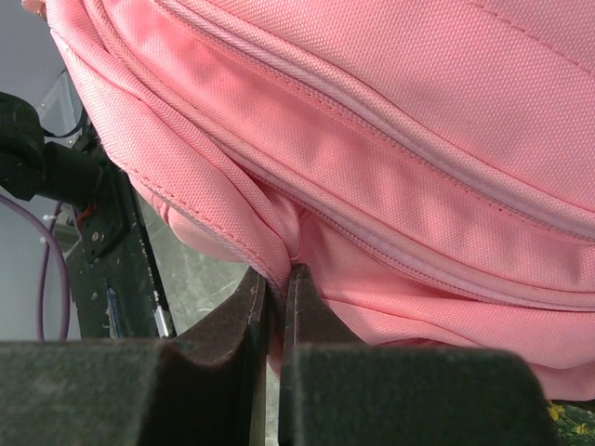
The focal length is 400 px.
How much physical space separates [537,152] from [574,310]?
0.245 feet

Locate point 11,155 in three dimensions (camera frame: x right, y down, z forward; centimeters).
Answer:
(-27.2, -6.4, 38.0)

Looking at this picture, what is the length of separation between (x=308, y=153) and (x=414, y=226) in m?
0.043

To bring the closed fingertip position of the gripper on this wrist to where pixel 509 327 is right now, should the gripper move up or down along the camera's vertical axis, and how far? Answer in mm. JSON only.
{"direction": "down", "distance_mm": 22}

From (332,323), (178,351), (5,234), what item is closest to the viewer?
(178,351)

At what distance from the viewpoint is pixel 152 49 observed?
12.2 centimetres

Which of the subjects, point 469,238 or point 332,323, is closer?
point 332,323

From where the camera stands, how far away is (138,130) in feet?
0.392

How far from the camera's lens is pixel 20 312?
53.4cm

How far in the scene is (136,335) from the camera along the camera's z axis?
0.382 meters

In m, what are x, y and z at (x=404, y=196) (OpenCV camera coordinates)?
(0.036, -0.009, 0.134)

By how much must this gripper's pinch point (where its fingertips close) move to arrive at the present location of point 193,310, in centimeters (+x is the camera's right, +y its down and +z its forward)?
(-8.4, 5.8, 19.8)

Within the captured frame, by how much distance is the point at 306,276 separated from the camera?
12.4cm

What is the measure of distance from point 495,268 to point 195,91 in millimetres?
118

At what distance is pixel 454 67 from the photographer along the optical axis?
11.4 cm

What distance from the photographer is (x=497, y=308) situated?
152 millimetres

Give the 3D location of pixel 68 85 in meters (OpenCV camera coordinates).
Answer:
(-0.361, -0.217, 0.629)

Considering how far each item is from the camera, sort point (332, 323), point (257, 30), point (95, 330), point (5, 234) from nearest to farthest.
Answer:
1. point (332, 323)
2. point (257, 30)
3. point (95, 330)
4. point (5, 234)

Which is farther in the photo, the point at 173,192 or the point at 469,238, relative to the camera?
the point at 469,238

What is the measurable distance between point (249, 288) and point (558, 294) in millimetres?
119

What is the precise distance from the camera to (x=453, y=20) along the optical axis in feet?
0.366

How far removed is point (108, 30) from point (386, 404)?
0.432ft

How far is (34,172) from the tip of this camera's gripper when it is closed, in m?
0.369

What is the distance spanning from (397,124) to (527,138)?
42 millimetres

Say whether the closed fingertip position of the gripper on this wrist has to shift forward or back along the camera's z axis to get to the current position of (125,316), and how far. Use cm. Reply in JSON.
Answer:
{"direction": "forward", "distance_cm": 25.0}

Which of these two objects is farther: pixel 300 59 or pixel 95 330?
pixel 95 330

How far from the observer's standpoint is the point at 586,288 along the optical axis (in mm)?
154
